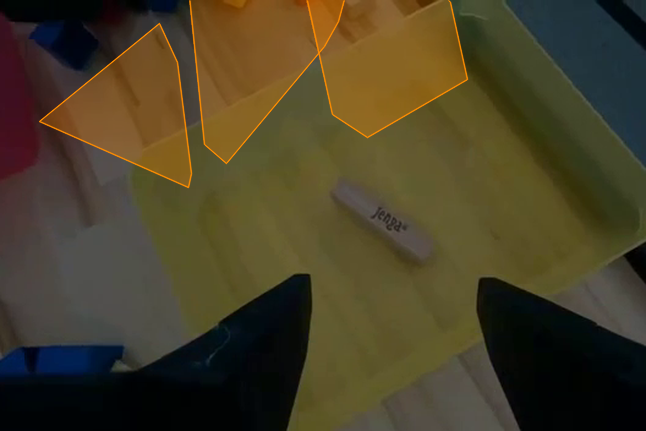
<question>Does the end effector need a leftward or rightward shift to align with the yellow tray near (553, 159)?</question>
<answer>right</answer>
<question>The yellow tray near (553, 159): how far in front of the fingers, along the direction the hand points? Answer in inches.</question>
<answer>~7.0 inches</answer>
